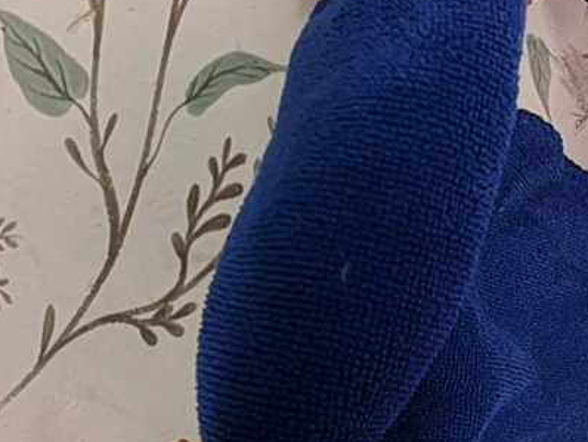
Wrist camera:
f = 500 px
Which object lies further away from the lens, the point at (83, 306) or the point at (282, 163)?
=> point at (83, 306)
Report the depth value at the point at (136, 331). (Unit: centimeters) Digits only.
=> 10.4
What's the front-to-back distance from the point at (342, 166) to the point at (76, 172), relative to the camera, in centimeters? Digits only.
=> 3.0
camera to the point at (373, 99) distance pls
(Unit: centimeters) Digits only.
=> 7.4
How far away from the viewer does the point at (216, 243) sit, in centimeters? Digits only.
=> 11.2
